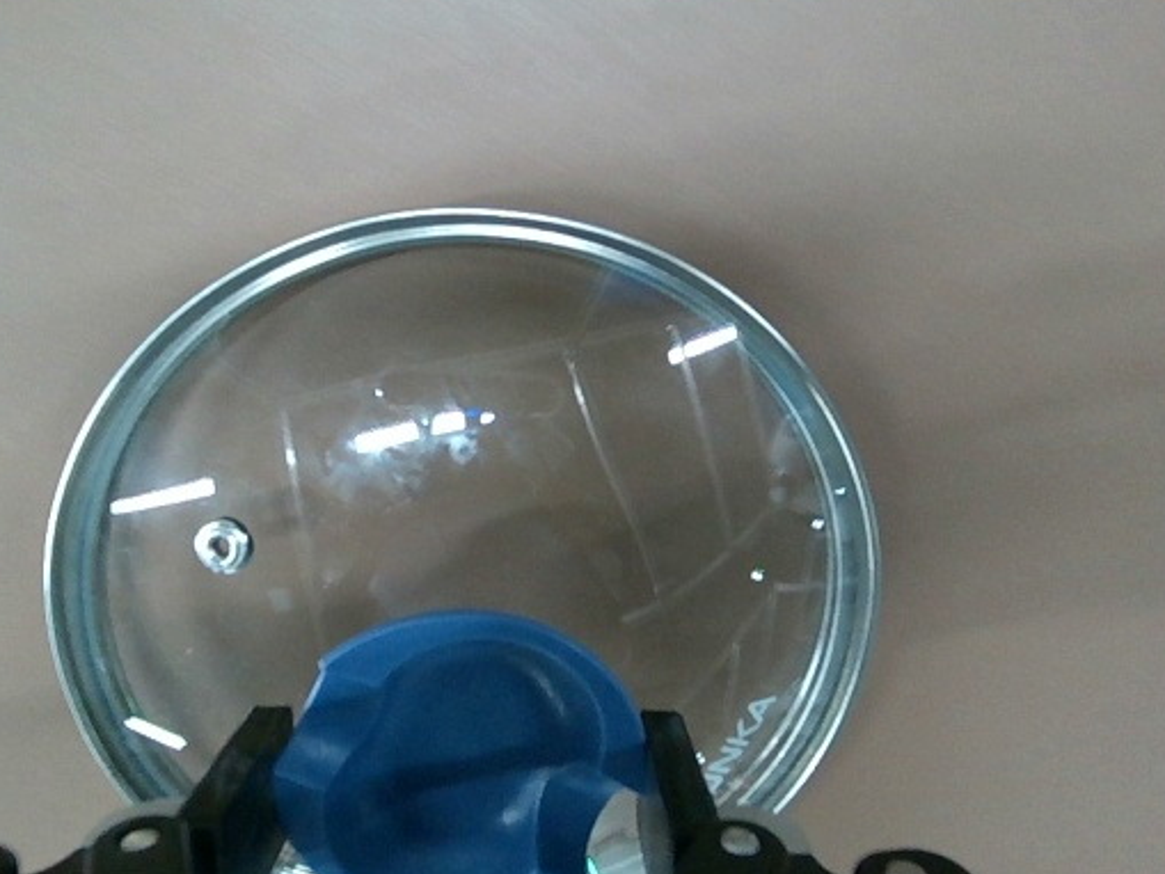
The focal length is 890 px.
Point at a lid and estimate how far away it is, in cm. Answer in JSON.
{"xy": [429, 410], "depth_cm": 18.0}
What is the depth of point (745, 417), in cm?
17.8
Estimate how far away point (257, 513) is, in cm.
18.7
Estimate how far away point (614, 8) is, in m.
0.160
